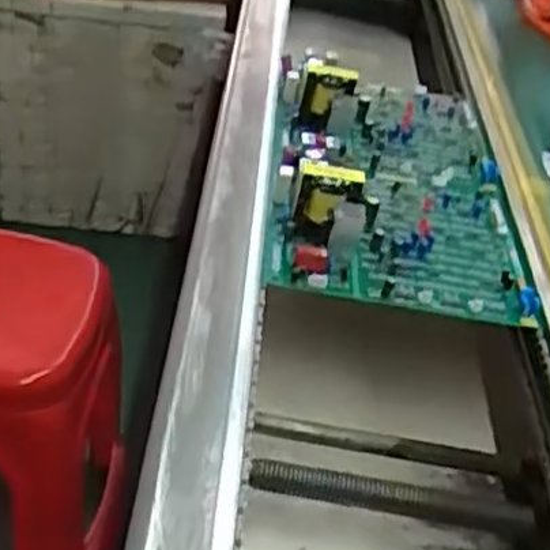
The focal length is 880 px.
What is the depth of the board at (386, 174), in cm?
68.8
